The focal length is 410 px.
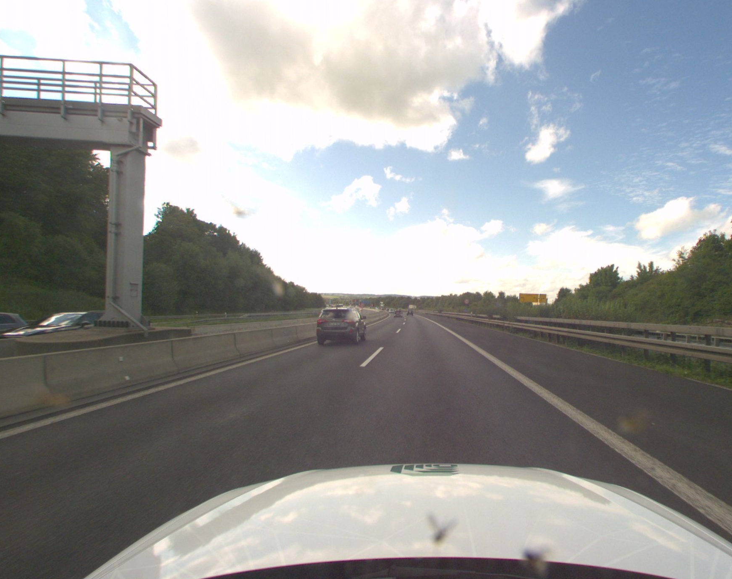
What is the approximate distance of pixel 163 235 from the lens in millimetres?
80969

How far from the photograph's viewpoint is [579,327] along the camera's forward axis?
1652 cm

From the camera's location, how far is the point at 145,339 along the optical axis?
1100cm

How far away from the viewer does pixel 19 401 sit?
709cm

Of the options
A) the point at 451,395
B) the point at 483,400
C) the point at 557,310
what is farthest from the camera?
the point at 557,310

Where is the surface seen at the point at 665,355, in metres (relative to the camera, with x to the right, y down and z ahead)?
(8.51, 1.83, 10.47)

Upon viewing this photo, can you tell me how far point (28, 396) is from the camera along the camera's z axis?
7250 millimetres

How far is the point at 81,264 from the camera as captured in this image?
2352 inches

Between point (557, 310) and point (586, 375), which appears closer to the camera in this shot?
point (586, 375)

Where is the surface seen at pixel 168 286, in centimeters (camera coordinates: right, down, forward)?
(-3039, -25, 6934)

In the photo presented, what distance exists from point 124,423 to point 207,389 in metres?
2.32

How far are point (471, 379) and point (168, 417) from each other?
5816mm

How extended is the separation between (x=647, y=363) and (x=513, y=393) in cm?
679

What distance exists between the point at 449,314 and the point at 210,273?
4428 cm

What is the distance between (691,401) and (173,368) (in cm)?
1124

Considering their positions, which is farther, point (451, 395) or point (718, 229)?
point (718, 229)

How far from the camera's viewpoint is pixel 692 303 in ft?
140

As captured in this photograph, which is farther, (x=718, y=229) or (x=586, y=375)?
(x=718, y=229)

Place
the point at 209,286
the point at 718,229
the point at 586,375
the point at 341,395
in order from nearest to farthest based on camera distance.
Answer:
the point at 341,395 → the point at 586,375 → the point at 718,229 → the point at 209,286

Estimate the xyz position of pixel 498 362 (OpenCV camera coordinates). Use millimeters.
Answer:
(3988, 2125, 11625)

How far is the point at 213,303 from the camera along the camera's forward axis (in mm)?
83065

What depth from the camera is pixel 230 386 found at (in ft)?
28.6

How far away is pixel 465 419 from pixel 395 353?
9.32 meters
